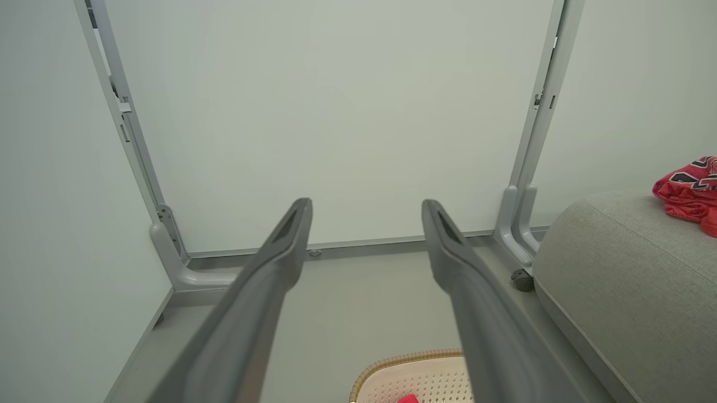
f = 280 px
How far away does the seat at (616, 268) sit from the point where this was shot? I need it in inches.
17.5 inches
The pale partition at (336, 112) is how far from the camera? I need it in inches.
25.5 inches
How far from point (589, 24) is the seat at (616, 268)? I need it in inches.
23.1 inches
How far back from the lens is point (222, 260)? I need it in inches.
31.7 inches
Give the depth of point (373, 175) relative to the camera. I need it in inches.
28.9 inches
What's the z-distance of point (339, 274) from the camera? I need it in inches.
31.8 inches
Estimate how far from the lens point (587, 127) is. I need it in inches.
29.8 inches
